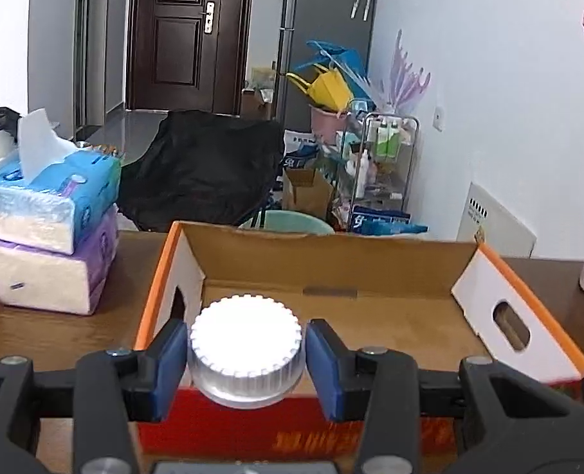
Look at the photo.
the open cardboard box @ (334, 291) camera range: 51 cm
point (581, 244) camera range: 98 cm
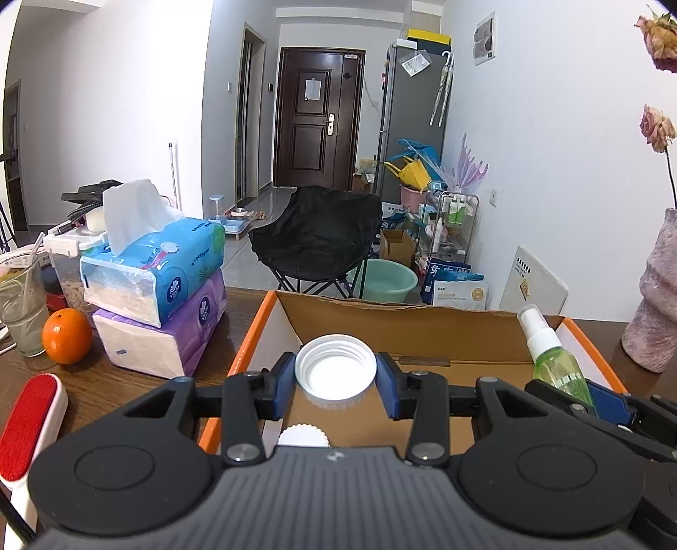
the small white cap @ (303, 435) camera range: 22 cm
point (515, 432) camera range: 6 cm
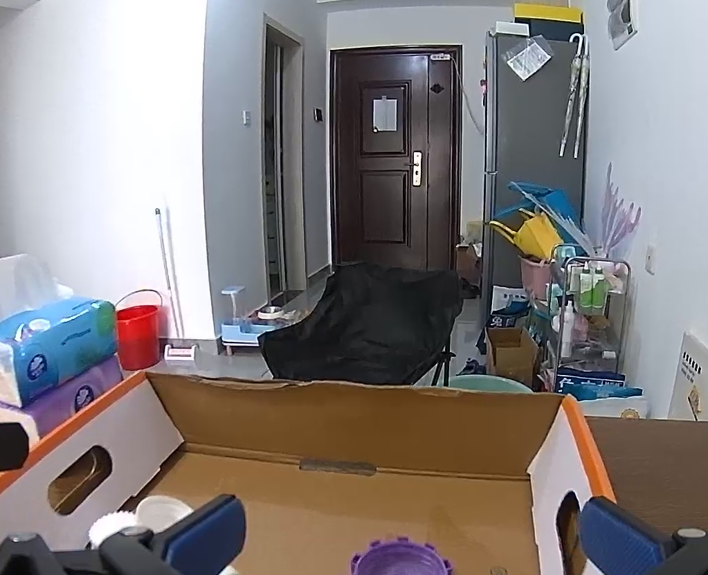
the open cardboard box @ (358, 426) camera range: 36 cm
point (385, 21) camera range: 425 cm
